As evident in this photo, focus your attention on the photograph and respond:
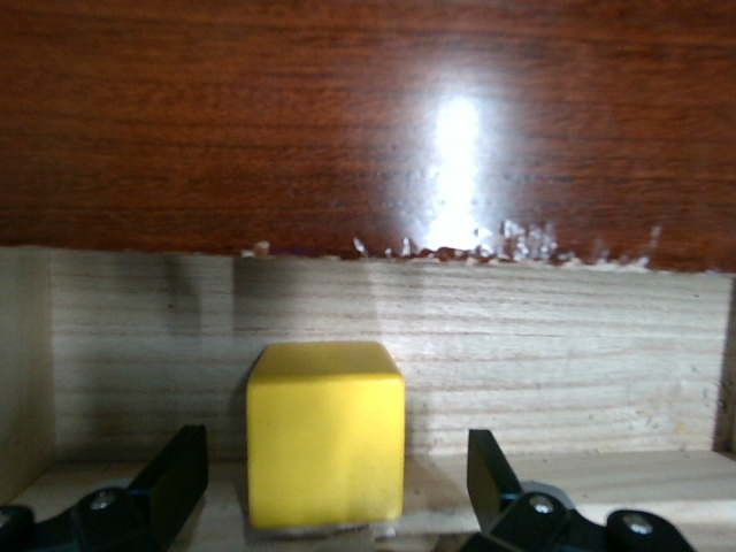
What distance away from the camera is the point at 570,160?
101 mm

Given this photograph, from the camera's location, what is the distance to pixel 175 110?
0.297 feet

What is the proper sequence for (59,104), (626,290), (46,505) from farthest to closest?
(626,290) > (46,505) > (59,104)

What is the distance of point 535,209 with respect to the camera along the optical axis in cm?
10.0

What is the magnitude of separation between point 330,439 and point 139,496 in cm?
5.4

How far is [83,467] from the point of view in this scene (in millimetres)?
174

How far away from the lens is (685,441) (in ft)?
0.677

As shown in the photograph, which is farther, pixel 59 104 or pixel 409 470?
pixel 409 470

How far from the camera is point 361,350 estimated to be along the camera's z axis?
171 mm

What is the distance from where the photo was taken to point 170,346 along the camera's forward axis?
17.7 centimetres

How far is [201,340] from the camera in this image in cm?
17.8

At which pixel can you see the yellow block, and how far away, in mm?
[326,431], 139 mm

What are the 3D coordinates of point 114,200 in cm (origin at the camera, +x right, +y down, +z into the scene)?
(-5.2, -1.6, 9.0)

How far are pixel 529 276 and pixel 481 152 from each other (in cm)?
10.5

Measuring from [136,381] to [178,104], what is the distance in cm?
12.8

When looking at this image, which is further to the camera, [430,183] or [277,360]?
[277,360]

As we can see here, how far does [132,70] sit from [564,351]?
7.31 inches

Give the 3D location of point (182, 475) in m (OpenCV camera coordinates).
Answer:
(-0.056, 0.058, 0.130)
